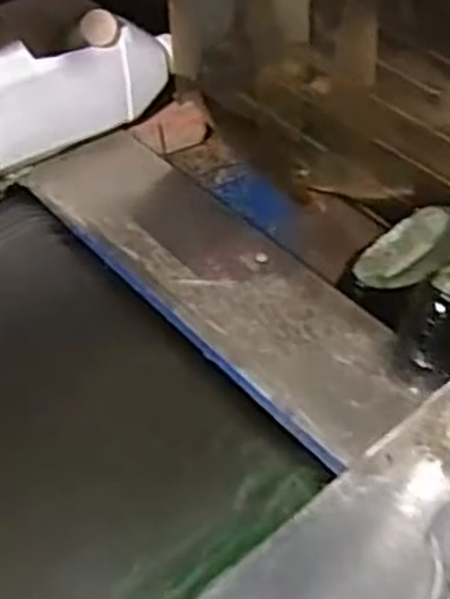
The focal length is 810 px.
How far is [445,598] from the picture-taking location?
56.0cm

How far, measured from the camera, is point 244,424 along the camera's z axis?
68.2 cm

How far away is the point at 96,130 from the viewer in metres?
0.883

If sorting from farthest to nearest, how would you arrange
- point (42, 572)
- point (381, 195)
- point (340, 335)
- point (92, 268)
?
point (381, 195) → point (92, 268) → point (340, 335) → point (42, 572)

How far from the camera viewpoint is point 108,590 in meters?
0.617

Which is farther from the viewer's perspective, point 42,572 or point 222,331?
point 222,331

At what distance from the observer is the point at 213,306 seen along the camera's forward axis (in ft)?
2.422

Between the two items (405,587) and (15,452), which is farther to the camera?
(15,452)

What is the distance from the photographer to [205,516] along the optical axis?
0.636 m

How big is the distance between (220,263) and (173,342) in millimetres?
95

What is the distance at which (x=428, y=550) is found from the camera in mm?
578

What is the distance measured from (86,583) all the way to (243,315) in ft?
0.845

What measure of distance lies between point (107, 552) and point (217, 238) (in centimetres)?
32.6

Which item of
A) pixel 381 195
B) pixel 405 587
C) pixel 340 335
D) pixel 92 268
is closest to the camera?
pixel 405 587

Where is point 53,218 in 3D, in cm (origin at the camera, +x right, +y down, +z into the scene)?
(-18.1, -8.6, 85.3)

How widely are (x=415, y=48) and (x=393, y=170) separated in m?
0.228

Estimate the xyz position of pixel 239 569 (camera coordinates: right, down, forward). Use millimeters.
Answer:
(10, 189, 580)

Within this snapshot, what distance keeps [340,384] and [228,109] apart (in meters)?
0.397

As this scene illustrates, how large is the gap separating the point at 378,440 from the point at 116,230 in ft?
1.116

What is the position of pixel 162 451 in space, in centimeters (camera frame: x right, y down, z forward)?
(-5.2, 12.6, 68.1)

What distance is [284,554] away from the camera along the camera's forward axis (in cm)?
58.3

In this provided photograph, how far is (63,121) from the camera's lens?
33.67 inches
